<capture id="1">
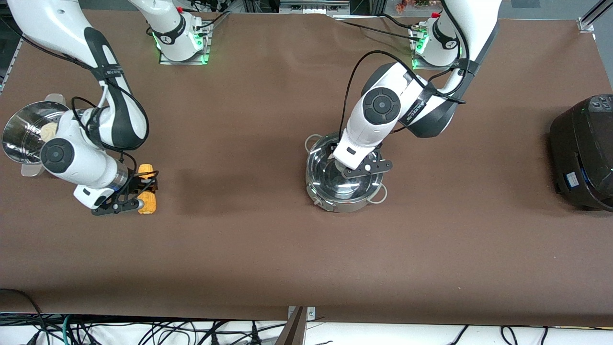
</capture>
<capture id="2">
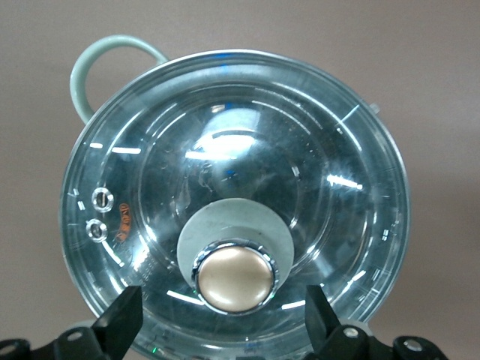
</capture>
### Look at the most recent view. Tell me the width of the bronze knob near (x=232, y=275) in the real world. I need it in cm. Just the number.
6.2

